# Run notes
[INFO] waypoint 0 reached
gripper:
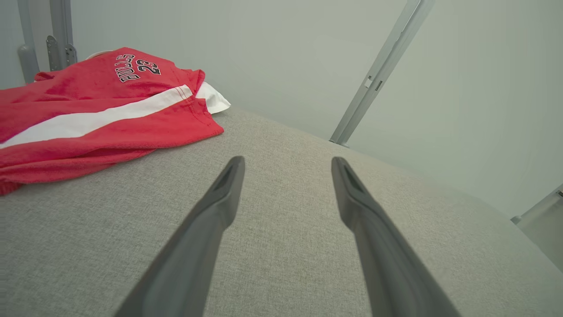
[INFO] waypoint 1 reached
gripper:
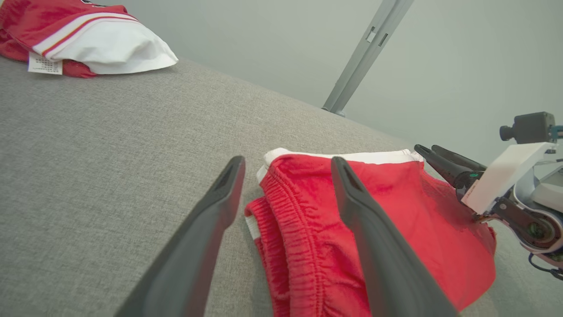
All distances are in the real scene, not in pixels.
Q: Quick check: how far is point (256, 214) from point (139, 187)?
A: About 8.9cm
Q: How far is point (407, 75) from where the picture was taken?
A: About 59.9cm
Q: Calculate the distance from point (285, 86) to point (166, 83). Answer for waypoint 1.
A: About 38.8cm
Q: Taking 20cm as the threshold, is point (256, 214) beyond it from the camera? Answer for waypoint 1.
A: No
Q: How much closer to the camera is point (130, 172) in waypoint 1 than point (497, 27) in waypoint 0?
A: 42.9cm
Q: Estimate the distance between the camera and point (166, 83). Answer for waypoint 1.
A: About 25.5cm
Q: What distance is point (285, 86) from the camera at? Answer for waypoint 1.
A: About 60.0cm
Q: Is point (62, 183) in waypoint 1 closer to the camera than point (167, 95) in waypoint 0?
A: Yes
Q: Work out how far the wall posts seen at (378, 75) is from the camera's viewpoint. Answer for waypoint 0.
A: About 65.3cm
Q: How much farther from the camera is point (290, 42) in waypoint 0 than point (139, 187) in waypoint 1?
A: 44.8cm
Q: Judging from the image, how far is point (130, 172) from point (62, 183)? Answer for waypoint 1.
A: About 4.0cm
